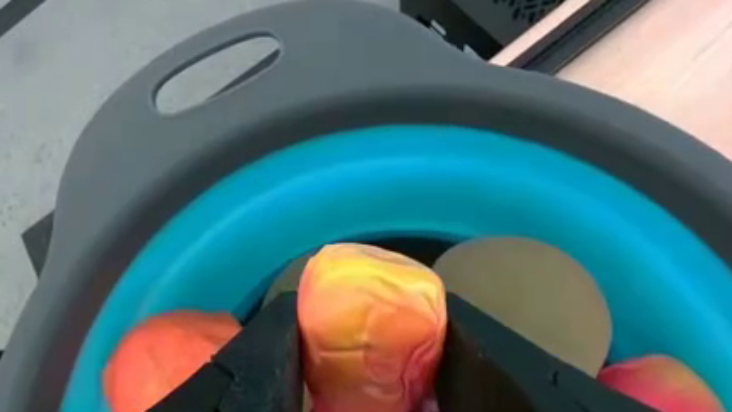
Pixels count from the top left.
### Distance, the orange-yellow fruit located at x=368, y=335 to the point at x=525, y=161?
They're about 7.3 cm apart.

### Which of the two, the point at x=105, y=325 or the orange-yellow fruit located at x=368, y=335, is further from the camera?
The point at x=105, y=325 is the more distant one.

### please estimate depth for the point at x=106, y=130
13.1 cm from the camera.

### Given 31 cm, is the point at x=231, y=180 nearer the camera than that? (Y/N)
Y.

